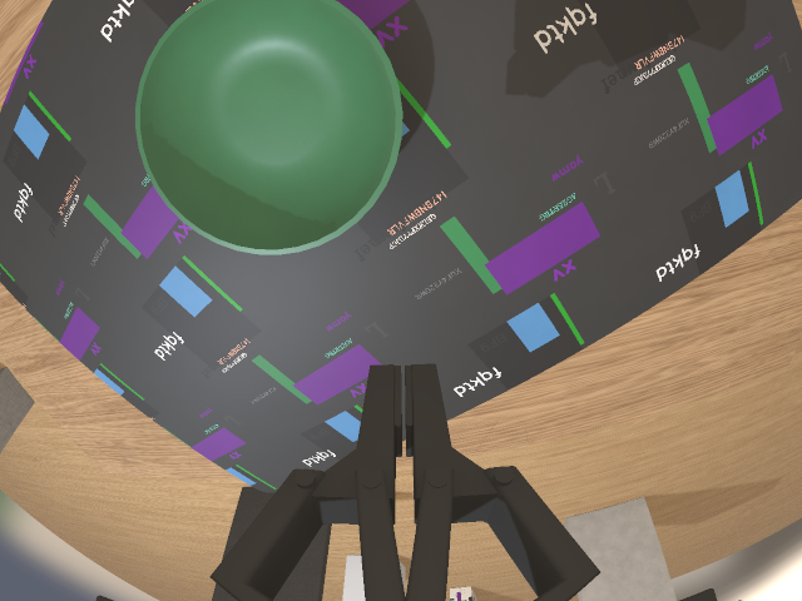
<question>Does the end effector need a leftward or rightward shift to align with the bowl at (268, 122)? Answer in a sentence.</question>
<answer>To reach the bowl at (268, 122), the hand has to go left.</answer>
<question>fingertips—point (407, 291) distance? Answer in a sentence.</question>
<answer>The gap between the jaw tips and point (407, 291) is about 13.1 cm.</answer>
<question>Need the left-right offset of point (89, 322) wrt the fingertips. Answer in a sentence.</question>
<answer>For the fingers to line up with point (89, 322), the hand should shift 25.9 cm left.</answer>
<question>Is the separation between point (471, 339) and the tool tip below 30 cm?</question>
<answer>Yes.</answer>
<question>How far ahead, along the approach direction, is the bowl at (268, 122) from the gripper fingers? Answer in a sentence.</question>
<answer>Measured along the approach axis, the fingertips are short of the bowl at (268, 122) by 12.2 cm.</answer>
